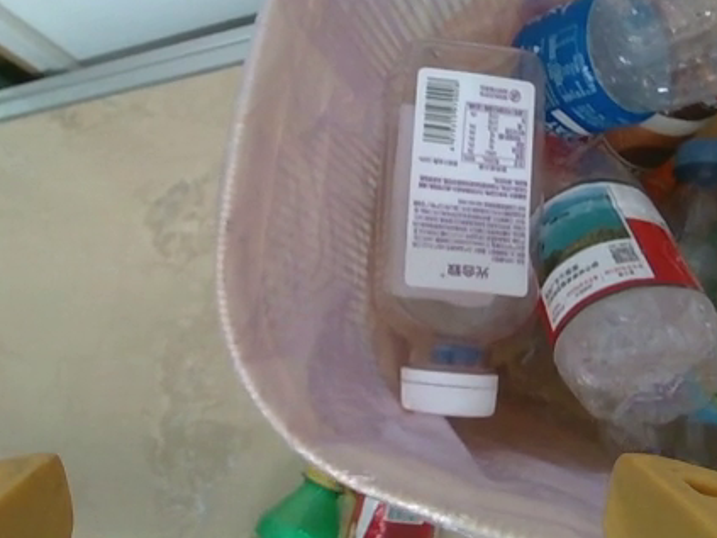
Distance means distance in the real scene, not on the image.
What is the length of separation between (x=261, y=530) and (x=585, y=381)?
0.918 ft

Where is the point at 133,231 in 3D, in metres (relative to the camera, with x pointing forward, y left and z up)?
(0.632, 0.217, 0.036)

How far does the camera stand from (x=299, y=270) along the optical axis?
0.247 m

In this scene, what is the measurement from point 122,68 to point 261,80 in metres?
0.546

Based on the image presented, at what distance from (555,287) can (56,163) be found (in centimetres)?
60.0

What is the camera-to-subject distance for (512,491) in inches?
6.81

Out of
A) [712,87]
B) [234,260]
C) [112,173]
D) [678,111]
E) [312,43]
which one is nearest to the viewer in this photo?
[234,260]

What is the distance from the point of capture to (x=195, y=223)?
1.989 ft

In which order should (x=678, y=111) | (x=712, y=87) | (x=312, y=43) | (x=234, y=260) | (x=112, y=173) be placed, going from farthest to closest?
(x=112, y=173) → (x=678, y=111) → (x=712, y=87) → (x=312, y=43) → (x=234, y=260)

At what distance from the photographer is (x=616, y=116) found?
0.301 metres

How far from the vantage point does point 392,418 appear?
0.811ft

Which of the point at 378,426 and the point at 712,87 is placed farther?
the point at 712,87

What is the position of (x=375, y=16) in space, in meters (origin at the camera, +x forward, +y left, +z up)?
(0.277, -0.007, 0.106)

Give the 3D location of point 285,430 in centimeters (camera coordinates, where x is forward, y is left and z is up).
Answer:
(18.7, 2.0, -4.5)

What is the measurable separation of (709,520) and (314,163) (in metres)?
0.203

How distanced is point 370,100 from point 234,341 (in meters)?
0.135

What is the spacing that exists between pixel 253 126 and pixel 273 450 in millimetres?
349

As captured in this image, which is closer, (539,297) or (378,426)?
(378,426)

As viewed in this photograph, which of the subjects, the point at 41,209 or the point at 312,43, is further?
the point at 41,209

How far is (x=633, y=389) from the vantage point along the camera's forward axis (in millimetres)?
254

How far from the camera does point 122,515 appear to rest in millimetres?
554

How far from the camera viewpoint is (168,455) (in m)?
0.553

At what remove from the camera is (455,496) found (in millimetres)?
169
